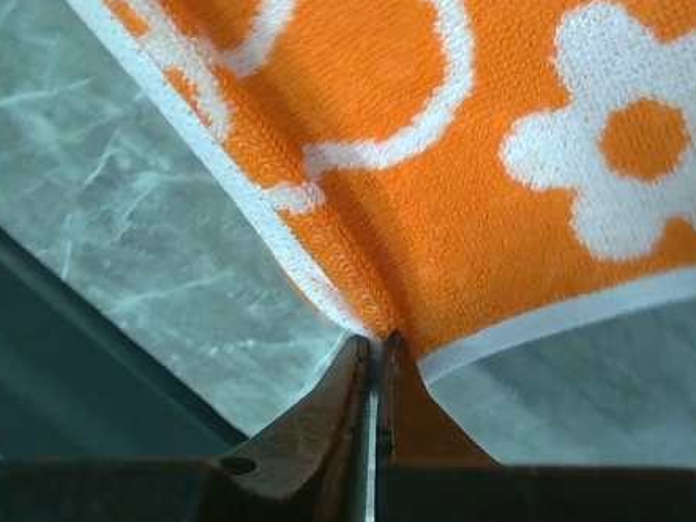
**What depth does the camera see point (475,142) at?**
Approximately 12.6 centimetres.

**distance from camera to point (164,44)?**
It's 13.7 centimetres away.

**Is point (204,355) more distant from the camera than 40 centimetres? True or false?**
False.

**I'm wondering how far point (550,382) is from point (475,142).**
About 7.4 centimetres, straight-line.

